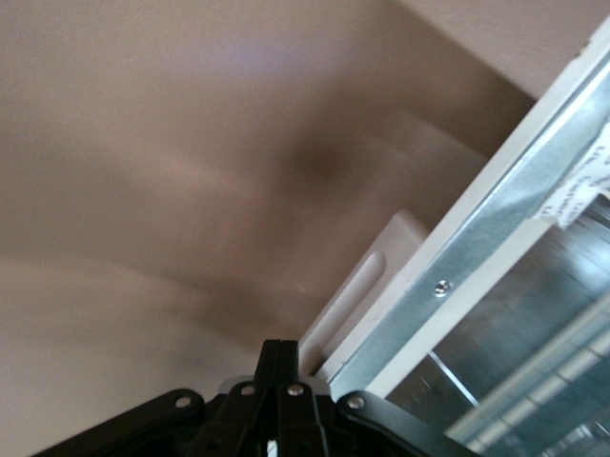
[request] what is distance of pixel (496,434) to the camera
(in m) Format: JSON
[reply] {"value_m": 0.243}
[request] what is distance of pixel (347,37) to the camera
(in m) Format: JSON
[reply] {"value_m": 0.148}
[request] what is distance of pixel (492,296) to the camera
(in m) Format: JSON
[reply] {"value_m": 0.224}
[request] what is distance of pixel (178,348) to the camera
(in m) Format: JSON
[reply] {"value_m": 0.222}
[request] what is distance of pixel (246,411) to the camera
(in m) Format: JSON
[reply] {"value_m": 0.097}
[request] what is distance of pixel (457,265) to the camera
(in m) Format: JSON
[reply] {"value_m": 0.115}
